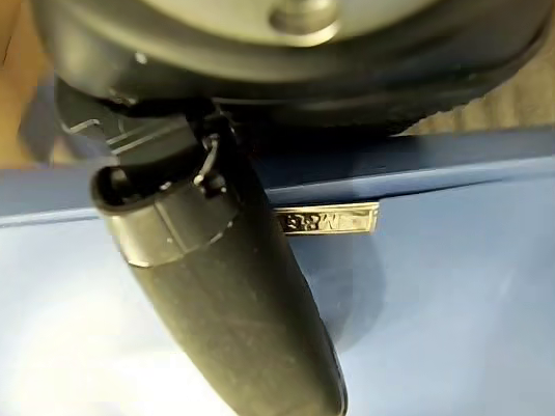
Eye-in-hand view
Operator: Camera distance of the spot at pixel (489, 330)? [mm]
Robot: 127 mm.
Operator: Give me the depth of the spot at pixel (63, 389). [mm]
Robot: 125 mm.
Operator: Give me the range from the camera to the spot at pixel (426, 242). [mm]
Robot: 110 mm.
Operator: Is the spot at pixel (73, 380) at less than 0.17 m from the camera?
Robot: Yes.
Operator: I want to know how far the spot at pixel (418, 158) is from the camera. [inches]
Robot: 4.2 in.
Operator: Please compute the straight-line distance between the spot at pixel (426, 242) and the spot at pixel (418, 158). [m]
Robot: 0.030 m.
